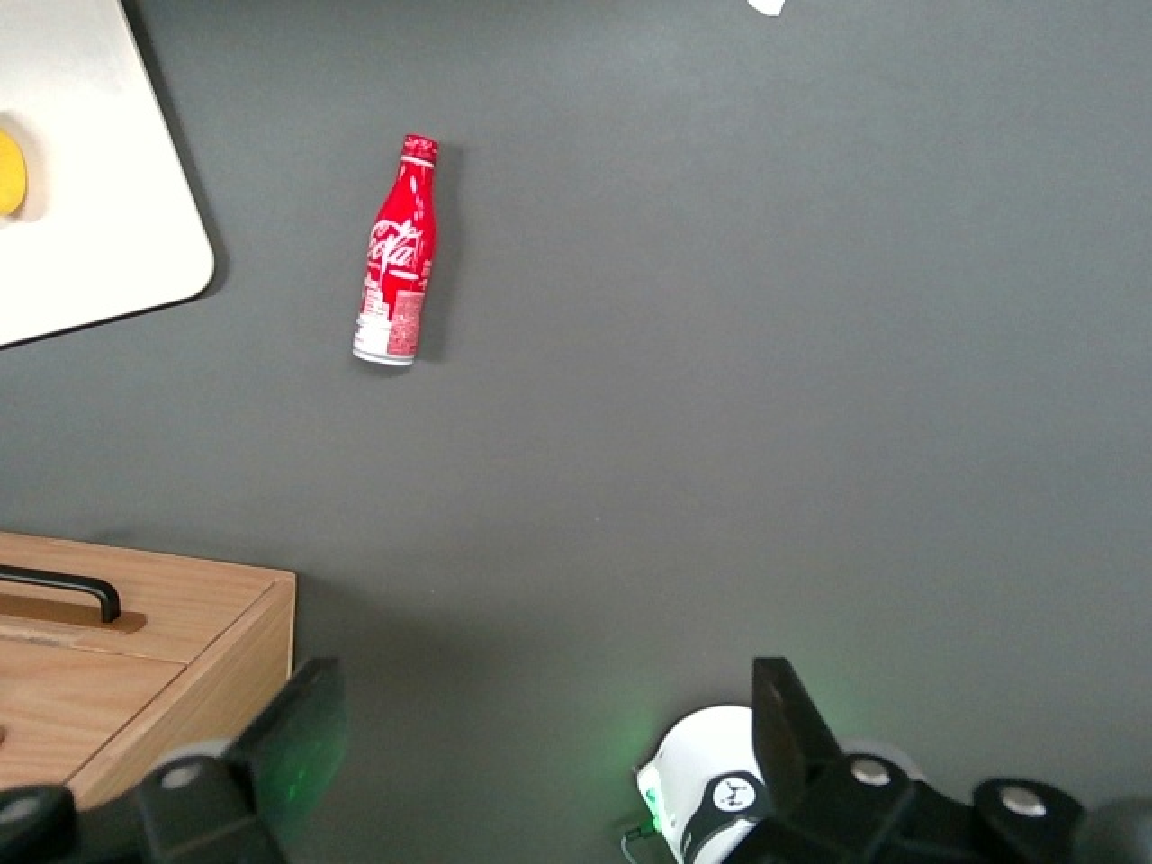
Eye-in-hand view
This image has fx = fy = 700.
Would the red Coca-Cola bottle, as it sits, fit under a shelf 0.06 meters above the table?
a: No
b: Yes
b
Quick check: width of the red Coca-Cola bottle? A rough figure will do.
0.05 meters
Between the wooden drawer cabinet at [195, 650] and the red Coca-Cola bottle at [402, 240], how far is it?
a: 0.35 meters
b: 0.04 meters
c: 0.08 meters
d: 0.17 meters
a
